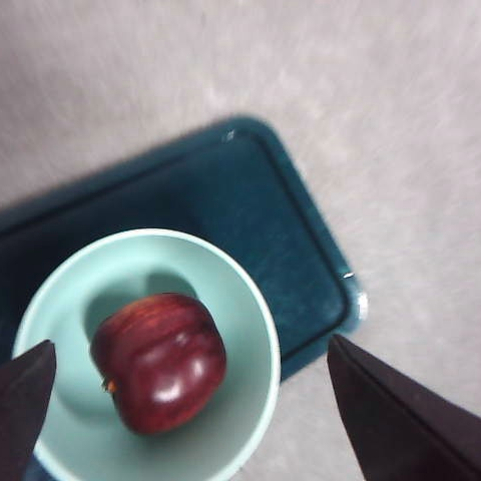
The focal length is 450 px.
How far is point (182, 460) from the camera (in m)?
0.22
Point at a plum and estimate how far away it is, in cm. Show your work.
Pixel: (158, 362)
Endpoints: (133, 301), (191, 418)
Span in the image = sqrt((191 - 133)**2 + (418 - 301)**2) = 131 px
True span ~ 6.2 cm
Depth = focal length * true span / span in the image = 450 * 6.2 / 131 = 21.3 cm
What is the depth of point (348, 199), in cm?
32.6
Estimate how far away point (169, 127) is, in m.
0.30
